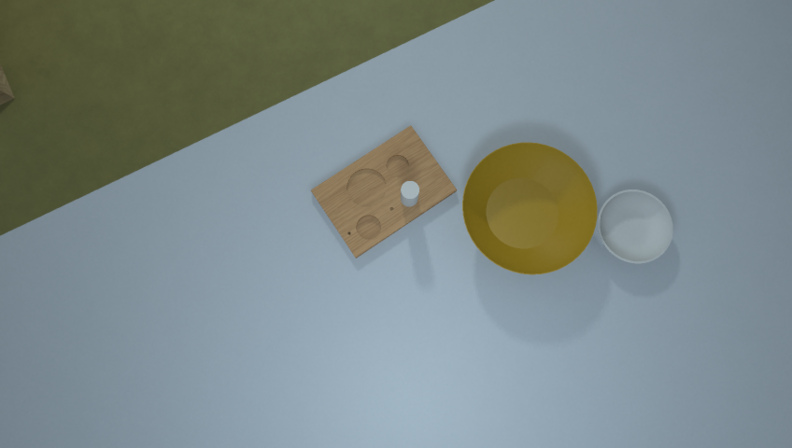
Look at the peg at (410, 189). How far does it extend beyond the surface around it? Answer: 0.051 meters
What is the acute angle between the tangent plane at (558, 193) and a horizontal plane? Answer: 43 deg
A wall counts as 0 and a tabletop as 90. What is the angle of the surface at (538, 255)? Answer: 45 deg
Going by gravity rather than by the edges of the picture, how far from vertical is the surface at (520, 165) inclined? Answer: 45 deg
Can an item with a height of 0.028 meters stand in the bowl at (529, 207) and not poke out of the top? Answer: Yes
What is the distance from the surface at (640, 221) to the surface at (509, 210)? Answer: 0.181 meters
